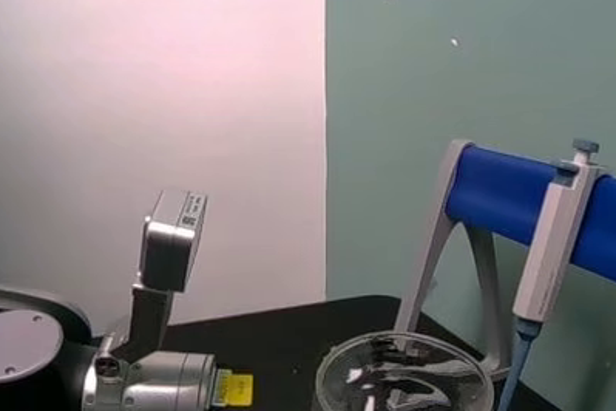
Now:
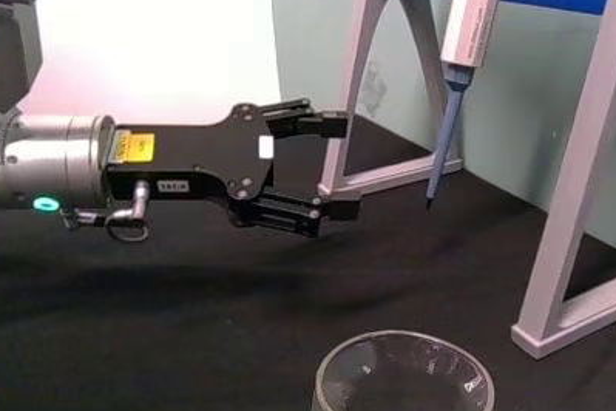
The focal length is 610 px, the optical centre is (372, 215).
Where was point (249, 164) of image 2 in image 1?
out of view
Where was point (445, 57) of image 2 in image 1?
[517, 310]
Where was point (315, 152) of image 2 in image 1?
hidden
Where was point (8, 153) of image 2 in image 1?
[126, 395]
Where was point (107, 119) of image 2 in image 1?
[213, 361]
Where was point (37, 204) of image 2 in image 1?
out of view
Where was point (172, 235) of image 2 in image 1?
out of view
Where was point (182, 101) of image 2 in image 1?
[235, 266]
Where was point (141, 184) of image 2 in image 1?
out of view
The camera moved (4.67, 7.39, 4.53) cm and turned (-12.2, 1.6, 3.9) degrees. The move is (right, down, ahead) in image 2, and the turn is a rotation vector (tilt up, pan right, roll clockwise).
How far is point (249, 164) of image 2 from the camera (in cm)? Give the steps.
In image 1: out of view, so can't triangulate
Estimated depth ≈ 36.1 cm
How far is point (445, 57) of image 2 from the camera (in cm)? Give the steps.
In image 1: (517, 310)
Lens distortion: small
With the camera's turn undone = (517, 310) rotated by (12.2, -1.6, -3.9) degrees = (500, 170)
Shift in y = 170 - 57 = 113 px
Pixels from centre = 170 - 215 = -45 px
Depth = (focal length * move down - pixels from centre * move ahead) / shift = (610 * 7.39 - (-45) * 4.53) / 113 = (4507.9 - (-203.85)) / 113 = 4711.75 / 113 = 41.7 cm
